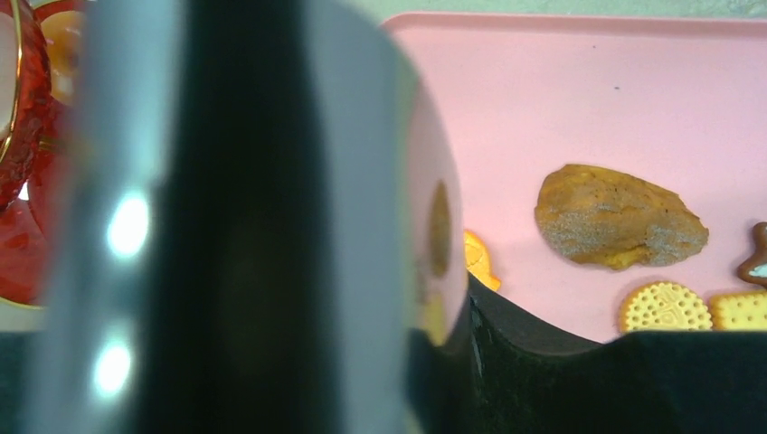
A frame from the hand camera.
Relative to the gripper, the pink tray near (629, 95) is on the right.
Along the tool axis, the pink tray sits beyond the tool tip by 143mm.
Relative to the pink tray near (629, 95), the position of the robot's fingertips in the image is lower.
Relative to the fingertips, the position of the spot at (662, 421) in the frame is lower.
